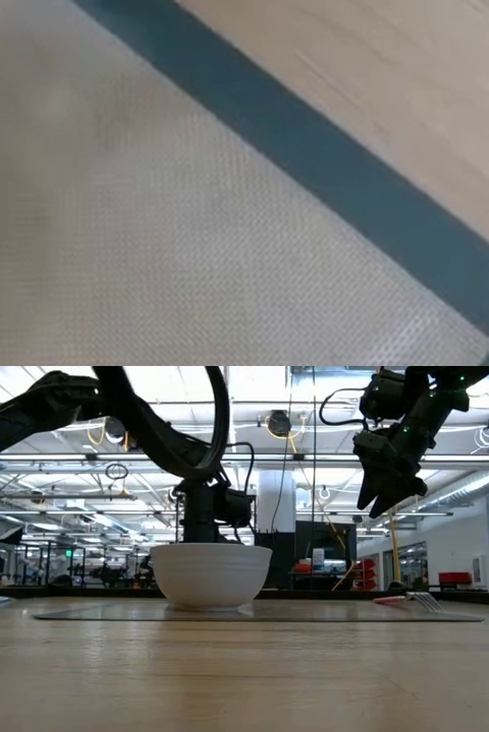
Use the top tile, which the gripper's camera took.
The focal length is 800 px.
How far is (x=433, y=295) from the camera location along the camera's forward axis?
25.6 centimetres

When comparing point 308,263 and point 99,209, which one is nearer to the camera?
point 308,263

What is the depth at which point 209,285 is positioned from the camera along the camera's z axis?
0.280 metres

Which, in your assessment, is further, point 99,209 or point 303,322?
point 99,209

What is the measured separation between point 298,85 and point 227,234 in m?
0.061

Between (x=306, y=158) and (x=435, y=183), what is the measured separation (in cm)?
4.7

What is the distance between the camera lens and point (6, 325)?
29.8 centimetres

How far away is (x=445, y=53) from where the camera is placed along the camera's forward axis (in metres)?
0.283

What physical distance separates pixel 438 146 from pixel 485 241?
0.124ft

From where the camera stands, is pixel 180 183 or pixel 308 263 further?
pixel 180 183

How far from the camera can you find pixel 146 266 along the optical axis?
0.289 m

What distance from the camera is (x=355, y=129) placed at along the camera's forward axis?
284mm

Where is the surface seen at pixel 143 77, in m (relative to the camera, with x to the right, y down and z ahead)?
(-0.037, -0.039, 0.316)

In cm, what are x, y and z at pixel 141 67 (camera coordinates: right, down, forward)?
(-3.8, -4.3, 31.7)

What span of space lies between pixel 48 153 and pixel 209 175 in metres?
0.066

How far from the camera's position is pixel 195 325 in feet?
0.908

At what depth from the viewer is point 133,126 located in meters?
0.310

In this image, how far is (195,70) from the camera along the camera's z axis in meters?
0.310

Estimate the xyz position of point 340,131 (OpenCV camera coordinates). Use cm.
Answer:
(3.5, -1.8, 28.5)

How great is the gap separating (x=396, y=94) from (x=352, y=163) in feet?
0.096

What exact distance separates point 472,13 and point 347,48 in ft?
0.151
